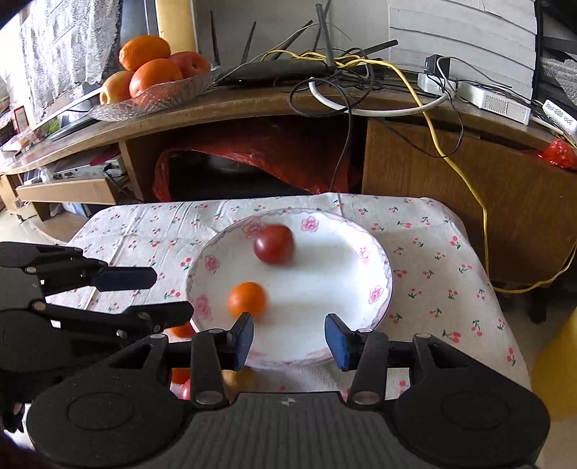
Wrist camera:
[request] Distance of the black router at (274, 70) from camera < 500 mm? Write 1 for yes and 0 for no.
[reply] 1
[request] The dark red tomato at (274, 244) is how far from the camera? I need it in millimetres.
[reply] 250 mm
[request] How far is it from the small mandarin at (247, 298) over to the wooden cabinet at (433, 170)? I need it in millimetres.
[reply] 279 mm
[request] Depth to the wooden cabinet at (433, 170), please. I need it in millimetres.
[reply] 301 mm
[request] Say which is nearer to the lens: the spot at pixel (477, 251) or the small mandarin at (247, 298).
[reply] the small mandarin at (247, 298)
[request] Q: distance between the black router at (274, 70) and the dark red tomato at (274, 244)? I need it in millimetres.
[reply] 312 mm
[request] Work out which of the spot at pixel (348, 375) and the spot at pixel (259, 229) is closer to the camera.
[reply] the spot at pixel (348, 375)
